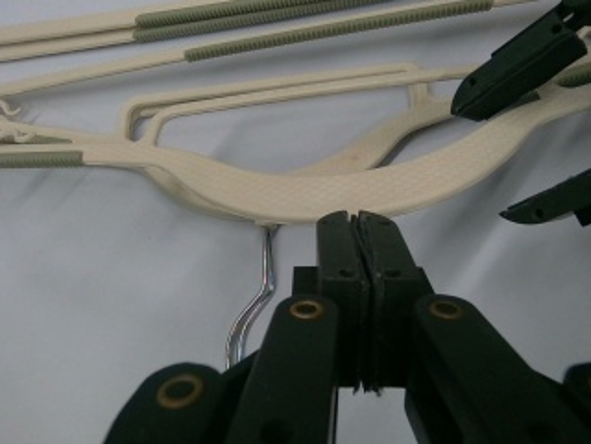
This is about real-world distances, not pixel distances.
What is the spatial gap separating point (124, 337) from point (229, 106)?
0.399ft

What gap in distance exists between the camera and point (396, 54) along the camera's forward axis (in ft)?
0.66

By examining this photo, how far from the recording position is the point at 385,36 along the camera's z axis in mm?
205

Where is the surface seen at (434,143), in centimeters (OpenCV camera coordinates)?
(6.4, -3.6, 18.2)

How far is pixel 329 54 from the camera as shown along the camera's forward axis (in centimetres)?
20.7

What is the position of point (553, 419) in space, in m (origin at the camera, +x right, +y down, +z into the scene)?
(0.032, 0.025, 0.048)

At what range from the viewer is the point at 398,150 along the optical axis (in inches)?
7.28

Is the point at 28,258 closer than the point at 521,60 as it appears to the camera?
No

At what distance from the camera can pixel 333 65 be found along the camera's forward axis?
20.5 cm

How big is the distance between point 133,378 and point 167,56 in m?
0.17

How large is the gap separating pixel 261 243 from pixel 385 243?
103 mm

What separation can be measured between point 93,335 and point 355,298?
153 mm

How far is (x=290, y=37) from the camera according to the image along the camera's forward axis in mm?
214

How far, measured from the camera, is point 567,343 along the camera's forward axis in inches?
5.83

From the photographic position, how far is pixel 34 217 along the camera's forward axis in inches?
8.28

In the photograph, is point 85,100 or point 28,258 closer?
point 28,258

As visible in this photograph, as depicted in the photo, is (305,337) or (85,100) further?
(85,100)

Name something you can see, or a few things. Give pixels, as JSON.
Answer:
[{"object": "top hanger", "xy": [290, 189]}]
